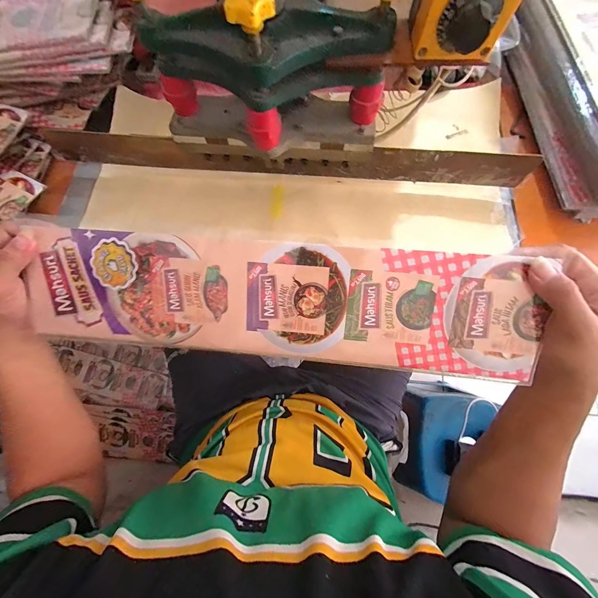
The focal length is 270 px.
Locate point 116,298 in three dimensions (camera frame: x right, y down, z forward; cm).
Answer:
(-21.1, -0.1, 30.7)

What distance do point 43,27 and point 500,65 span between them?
764mm

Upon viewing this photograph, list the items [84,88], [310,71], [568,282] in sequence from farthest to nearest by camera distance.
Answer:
[84,88] → [310,71] → [568,282]

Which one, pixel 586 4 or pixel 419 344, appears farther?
pixel 586 4

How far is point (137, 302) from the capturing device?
306mm

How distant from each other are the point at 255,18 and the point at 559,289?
0.337 metres

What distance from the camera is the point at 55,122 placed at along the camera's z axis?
47.4 centimetres

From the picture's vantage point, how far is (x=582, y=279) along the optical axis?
0.242 metres

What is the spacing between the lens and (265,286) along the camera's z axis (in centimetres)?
28.7

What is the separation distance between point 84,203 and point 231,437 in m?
0.482

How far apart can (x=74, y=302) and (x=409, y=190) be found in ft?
1.622

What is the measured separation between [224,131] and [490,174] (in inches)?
15.14

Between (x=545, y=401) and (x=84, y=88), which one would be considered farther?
(x=84, y=88)

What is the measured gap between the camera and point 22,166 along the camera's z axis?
44.9cm

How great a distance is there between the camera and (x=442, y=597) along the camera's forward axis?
18.0 cm

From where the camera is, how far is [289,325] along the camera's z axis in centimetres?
29.4

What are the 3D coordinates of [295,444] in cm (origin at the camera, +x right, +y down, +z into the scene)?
(-0.5, 18.4, 33.7)

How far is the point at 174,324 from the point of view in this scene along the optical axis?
0.309 m

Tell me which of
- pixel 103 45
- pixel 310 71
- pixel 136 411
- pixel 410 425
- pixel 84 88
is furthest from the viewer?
pixel 136 411

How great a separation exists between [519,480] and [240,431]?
0.342 m

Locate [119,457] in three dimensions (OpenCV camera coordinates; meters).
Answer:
(-0.661, 0.582, 0.978)

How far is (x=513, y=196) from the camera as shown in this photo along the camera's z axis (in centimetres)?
42.9

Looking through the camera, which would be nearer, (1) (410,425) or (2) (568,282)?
(2) (568,282)
